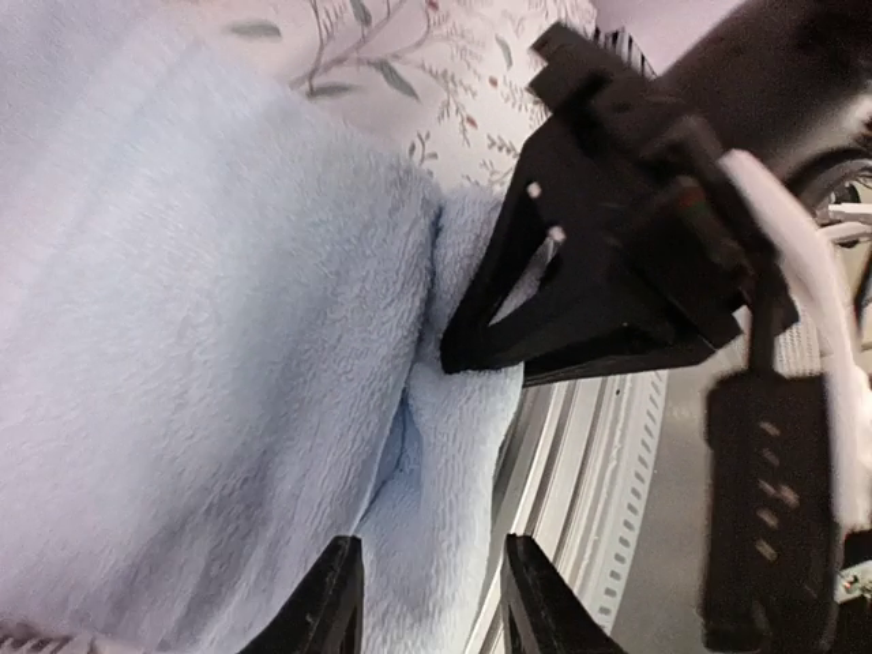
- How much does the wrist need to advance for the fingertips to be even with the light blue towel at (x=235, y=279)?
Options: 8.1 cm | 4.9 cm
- 4.9 cm
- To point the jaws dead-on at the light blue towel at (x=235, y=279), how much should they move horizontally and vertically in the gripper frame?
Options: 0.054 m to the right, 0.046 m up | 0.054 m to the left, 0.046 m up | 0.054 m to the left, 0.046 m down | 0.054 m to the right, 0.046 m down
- 0.054 m to the left, 0.046 m up
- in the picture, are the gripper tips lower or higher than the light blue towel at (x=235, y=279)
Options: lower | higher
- lower
